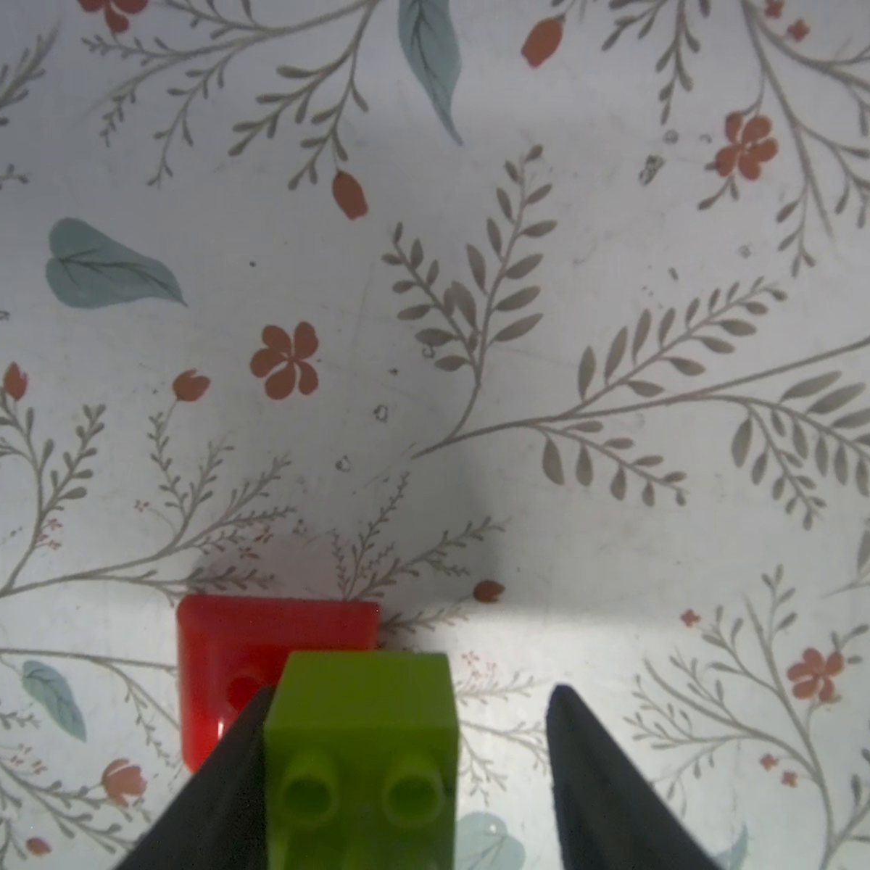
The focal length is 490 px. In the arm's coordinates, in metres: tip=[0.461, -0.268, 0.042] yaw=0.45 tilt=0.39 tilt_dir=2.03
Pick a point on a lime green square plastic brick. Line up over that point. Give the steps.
Lime green square plastic brick: at (361, 738)
Where the gripper would land: (410, 710)
Gap right in the picture ≈ -0.008 m
Gap up in the picture ≈ 0.009 m, ignoring height (the point only appears below the landing spot because of the viewpoint)
Picture right, in the arm's axes = (cos(yaw), sin(yaw)) = (cos(0.45), sin(0.45)) = (0.900, 0.435)
Picture up, in the arm's axes = (-sin(yaw), cos(yaw)) = (-0.435, 0.900)
Move = gap right × picture right + gap up × picture up = -0.008 × (0.900, 0.435) + 0.009 × (-0.435, 0.900) = (-0.011, 0.005) m
New position = tip + move = (0.461, -0.268) + (-0.011, 0.005) = (0.450, -0.263) m
Length of the move = √((-0.011)² + 0.005²) = 0.012 m
Lined up before the move (within 0.02 m)? 0.012 < 0.02, so yes
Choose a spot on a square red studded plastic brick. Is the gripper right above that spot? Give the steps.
Square red studded plastic brick: at (240, 636)
Where the gripper would land: (410, 710)
Gap right in the picture ≈ -0.037 m
Gap up in the picture ≈ 0.008 m
Picture right, in the arm's axes = (cos(yaw), sin(yaw)) = (cos(0.45), sin(0.45)) = (0.900, 0.435)
Picture up, in the arm's axes = (-sin(yaw), cos(yaw)) = (-0.435, 0.900)
Move = gap right × picture right + gap up × picture up = -0.037 × (0.900, 0.435) + 0.008 × (-0.435, 0.900) = (-0.037, -0.009) m
New position = tip + move = (0.461, -0.268) + (-0.037, -0.009) = (0.424, -0.277) m
Length of the move = √((-0.037)² + (-0.009)²) = 0.038 m
Lined up (within 0.02 m)? 0.038 ≥ 0.02, so no
